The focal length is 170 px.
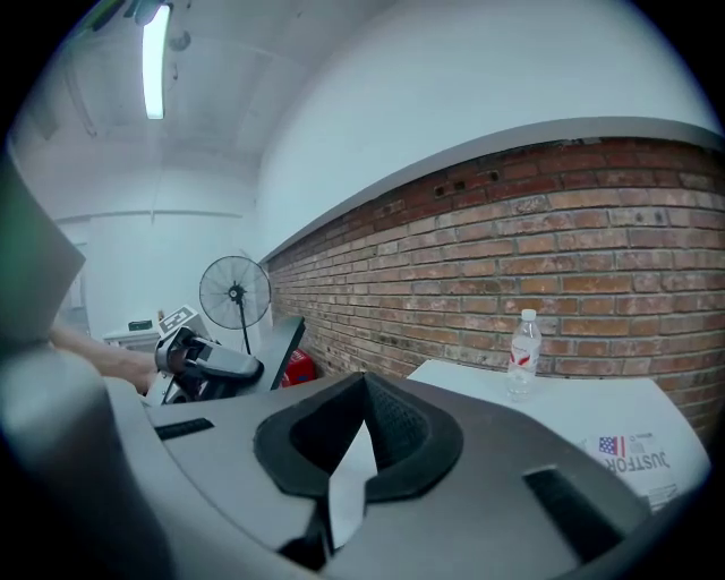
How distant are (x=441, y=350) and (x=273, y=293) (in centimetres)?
211.4

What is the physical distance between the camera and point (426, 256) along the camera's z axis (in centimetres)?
62.1

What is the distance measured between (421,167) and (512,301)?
0.517 m

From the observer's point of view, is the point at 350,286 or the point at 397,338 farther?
the point at 350,286

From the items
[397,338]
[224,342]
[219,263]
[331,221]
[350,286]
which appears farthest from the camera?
[224,342]

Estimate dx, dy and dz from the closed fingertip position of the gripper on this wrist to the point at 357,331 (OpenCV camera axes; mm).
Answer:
(-28, 185, 825)

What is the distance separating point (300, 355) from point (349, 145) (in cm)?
139.3

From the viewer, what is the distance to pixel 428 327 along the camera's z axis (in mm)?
628

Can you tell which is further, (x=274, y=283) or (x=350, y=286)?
(x=274, y=283)

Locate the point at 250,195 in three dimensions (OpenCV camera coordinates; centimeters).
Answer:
(-171.9, -142.0, 214.5)

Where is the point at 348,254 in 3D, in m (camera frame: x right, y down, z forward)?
(-0.087, -0.192, 0.950)

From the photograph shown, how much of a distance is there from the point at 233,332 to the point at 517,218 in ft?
9.359

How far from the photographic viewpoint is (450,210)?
1.762 ft

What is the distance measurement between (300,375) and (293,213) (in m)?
1.184

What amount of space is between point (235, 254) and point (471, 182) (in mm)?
2695

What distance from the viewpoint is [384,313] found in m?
0.787

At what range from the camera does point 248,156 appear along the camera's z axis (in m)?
2.046

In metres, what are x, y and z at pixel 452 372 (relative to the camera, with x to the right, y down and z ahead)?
(0.295, 0.279, 0.500)

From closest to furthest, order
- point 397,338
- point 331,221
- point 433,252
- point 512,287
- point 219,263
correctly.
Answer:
point 512,287, point 433,252, point 397,338, point 331,221, point 219,263

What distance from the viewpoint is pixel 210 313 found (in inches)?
54.86

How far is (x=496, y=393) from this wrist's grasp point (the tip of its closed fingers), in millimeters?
490

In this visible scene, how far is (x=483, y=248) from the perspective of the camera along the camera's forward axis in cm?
47.3

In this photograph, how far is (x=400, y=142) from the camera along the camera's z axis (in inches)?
19.19

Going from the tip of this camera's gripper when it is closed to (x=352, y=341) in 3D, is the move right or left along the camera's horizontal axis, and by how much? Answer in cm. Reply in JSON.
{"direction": "left", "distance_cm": 5.6}

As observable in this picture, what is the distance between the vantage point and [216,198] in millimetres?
1842

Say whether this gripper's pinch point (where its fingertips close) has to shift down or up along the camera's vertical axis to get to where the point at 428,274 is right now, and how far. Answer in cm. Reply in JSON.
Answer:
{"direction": "up", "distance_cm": 10.5}

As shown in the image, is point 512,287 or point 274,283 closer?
point 512,287
